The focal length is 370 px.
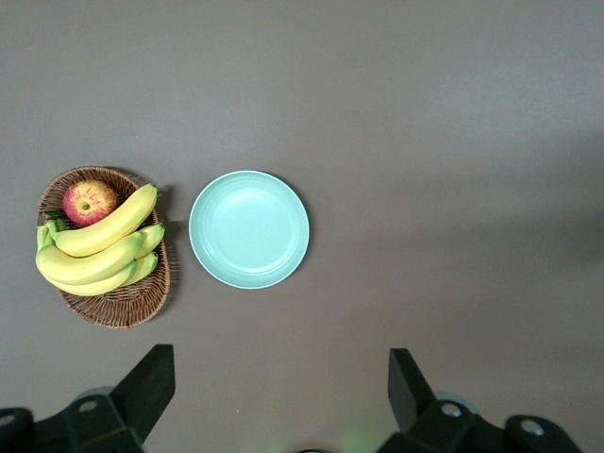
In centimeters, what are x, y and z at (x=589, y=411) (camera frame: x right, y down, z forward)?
(52.6, 33.6, 67.3)

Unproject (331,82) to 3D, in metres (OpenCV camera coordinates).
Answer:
(0.042, -0.233, 0.573)

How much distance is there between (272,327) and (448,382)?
341 millimetres

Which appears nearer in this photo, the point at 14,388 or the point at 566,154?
the point at 566,154

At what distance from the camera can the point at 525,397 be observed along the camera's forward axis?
671 mm

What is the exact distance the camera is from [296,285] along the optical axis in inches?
25.29

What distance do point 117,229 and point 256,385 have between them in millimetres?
376

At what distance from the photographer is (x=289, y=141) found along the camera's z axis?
1.947 ft

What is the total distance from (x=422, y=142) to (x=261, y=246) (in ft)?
1.03

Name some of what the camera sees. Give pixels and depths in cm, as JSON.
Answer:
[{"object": "plate", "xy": [248, 228], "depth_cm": 62.0}]

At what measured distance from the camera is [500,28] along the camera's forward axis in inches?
21.66

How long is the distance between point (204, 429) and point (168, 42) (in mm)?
698

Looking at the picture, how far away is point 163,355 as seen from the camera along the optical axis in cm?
13.9

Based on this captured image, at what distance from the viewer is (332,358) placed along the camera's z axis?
0.67 metres

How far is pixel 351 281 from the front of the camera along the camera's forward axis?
638mm

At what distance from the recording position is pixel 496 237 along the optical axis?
0.62 m

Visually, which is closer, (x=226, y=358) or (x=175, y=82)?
(x=175, y=82)

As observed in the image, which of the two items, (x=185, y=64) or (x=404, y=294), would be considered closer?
(x=185, y=64)
